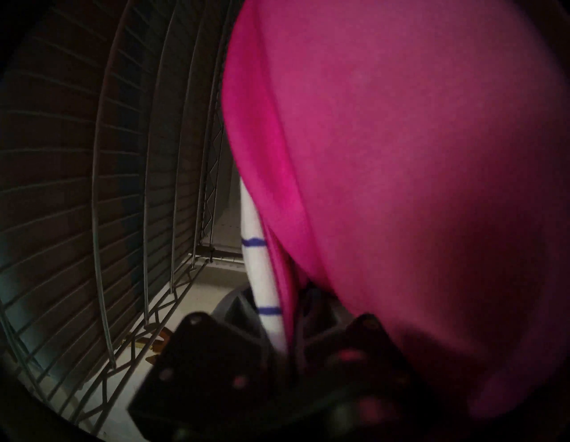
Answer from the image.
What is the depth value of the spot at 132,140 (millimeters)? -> The spot at 132,140 sits about 181 millimeters away.
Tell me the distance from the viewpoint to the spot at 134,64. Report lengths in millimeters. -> It's roughly 153 millimeters from the lens.
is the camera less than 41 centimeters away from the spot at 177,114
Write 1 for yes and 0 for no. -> 1
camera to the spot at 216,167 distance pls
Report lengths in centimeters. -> The camera is 43.3 centimeters from the spot at 216,167.
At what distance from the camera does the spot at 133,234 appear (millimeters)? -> About 206 millimeters.
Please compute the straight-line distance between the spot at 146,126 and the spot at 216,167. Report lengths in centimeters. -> Roughly 23.6 centimeters in a straight line.
